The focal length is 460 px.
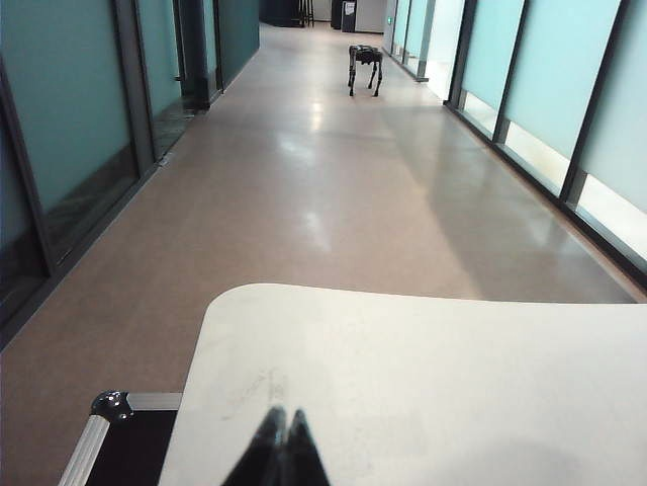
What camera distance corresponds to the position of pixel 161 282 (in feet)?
5.71

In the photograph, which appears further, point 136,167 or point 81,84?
point 136,167

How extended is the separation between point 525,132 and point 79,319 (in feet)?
9.23

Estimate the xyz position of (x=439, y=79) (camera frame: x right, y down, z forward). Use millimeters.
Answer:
(1145, -1761, 4925)

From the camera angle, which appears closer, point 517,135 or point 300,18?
point 517,135

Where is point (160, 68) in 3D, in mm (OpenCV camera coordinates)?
(-1178, -1205, 3163)

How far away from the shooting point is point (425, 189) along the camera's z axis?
2.72m

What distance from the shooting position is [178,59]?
11.765ft

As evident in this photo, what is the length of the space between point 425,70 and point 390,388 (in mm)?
5546

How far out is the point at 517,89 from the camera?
10.192ft

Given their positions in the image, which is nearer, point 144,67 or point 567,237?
point 567,237

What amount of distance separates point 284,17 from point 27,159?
21.774ft

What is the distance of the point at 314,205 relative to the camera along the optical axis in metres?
2.45

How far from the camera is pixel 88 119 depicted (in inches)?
81.95

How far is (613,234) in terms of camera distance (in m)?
2.20

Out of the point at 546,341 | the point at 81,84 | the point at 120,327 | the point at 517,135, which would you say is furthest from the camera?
the point at 517,135

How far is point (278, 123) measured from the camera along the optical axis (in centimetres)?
379.9

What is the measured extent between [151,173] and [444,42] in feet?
11.03

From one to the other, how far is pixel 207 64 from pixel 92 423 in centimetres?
407.0

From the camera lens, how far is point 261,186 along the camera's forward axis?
262.7cm

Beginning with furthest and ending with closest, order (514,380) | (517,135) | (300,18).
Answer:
(300,18), (517,135), (514,380)

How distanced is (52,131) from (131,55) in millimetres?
1008

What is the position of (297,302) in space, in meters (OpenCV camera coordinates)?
(-0.030, 0.050, 0.399)
